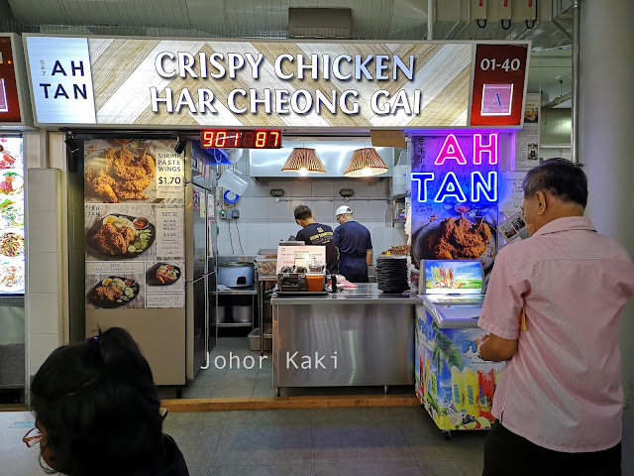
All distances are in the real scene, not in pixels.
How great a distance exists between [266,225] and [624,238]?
18.7 ft

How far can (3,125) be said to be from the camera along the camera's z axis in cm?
390

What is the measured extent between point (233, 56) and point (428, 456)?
3.61 meters

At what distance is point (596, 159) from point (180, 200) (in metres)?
3.83

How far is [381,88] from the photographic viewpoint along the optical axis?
3941 millimetres

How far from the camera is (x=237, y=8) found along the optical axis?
4250 millimetres

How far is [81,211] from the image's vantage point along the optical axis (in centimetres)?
443

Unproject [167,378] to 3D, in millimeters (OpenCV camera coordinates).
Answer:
(-1460, 1373, 4270)

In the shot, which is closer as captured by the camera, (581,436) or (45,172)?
(581,436)

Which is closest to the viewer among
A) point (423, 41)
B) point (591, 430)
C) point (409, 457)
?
point (591, 430)

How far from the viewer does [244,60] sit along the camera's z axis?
3.81 metres

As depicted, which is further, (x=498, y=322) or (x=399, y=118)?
(x=399, y=118)

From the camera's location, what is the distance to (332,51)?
12.6 feet

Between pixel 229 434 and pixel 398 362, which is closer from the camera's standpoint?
pixel 229 434

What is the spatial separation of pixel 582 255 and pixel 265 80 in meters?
3.10

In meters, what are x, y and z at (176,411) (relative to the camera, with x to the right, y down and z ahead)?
(-1.31, 1.61, 4.07)

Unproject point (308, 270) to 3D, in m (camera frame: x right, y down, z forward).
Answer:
(-0.09, 0.34, 4.59)

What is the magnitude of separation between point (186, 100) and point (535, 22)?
3.45m

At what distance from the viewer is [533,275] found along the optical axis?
59.7 inches

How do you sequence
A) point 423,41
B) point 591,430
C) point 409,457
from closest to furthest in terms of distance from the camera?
1. point 591,430
2. point 409,457
3. point 423,41

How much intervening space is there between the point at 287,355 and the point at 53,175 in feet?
9.13

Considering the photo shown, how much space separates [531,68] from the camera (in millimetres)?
5492

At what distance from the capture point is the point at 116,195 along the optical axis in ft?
13.8
